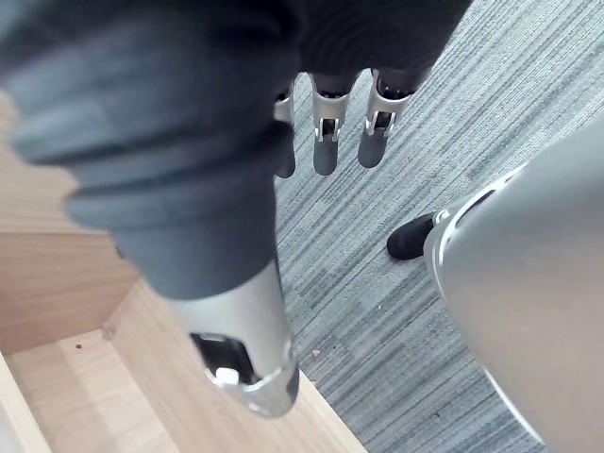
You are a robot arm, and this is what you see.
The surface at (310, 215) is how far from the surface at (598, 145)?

547mm

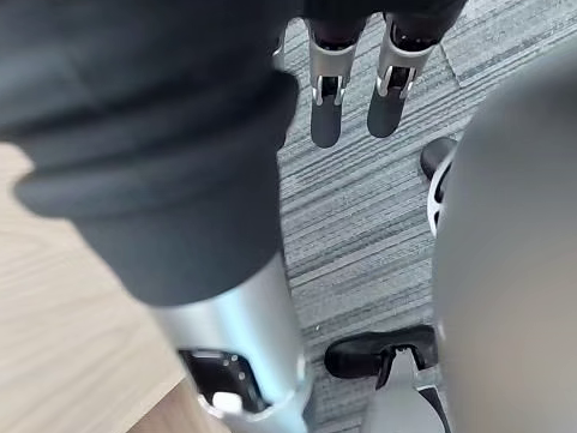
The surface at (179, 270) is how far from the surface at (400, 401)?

396mm

